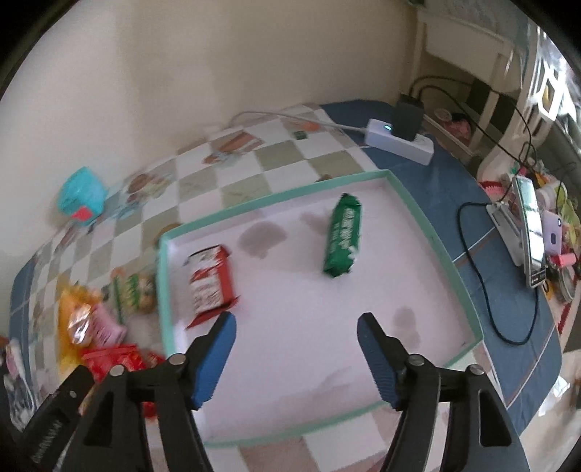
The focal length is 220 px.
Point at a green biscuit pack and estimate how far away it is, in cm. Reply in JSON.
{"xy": [343, 236], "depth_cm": 19.1}
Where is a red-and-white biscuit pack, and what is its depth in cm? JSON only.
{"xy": [211, 280], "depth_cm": 19.7}
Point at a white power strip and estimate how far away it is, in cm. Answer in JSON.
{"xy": [399, 140], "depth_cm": 28.0}
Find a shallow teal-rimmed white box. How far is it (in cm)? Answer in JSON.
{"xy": [429, 232], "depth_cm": 21.2}
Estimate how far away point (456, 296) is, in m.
0.185
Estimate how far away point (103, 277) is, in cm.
23.6
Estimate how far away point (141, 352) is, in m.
0.191
